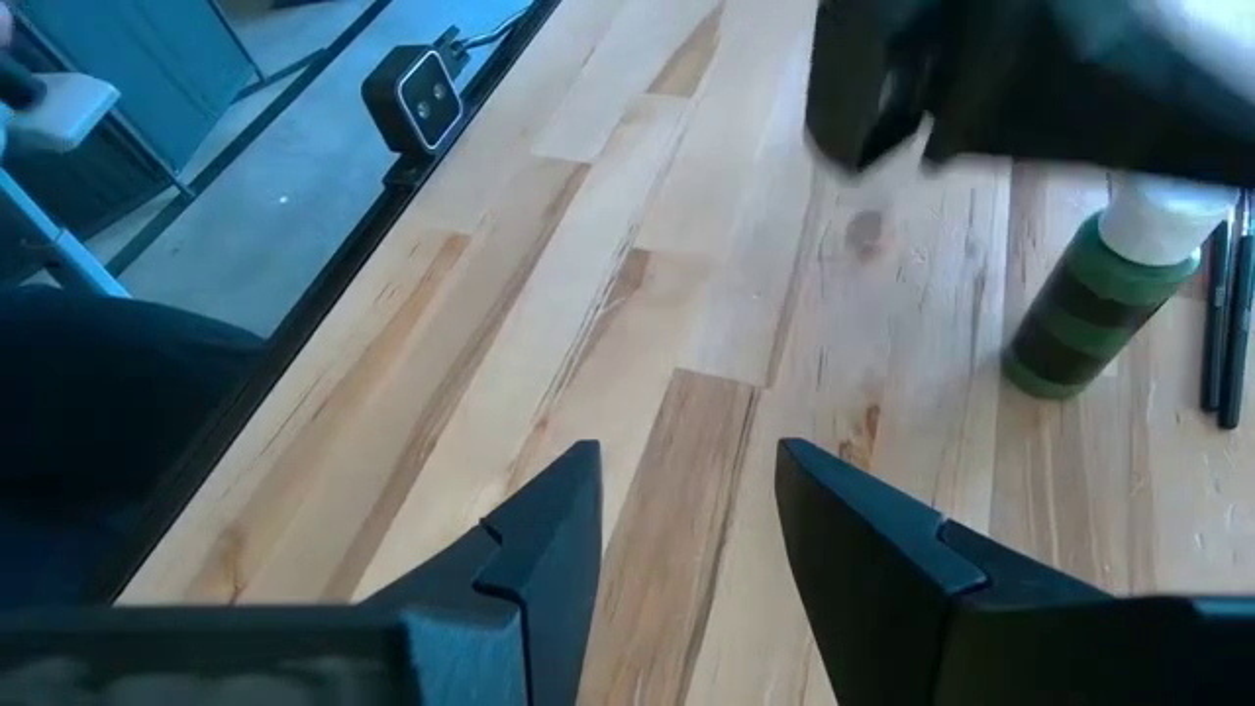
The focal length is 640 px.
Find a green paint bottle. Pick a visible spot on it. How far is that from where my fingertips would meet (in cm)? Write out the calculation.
Where the fingertips would meet: at (701, 460), depth ≈ 10.9 cm
Green paint bottle: at (1130, 257), depth ≈ 19.4 cm
Forward = object depth - fingertip depth = 19.4 - 10.9 = 8.5 cm
Right of the fingertips ≈ 14.1 cm
Down from the fingertips ≈ -4.8 cm
Straight-line distance = √(forward² + right² + down²) = √(8.5² + 14.1² + (-4.8)²) = 17.1 cm
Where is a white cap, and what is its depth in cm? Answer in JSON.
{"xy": [1165, 212], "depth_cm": 17.9}
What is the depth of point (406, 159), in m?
0.38
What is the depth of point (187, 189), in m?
1.73
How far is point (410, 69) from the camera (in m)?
0.35
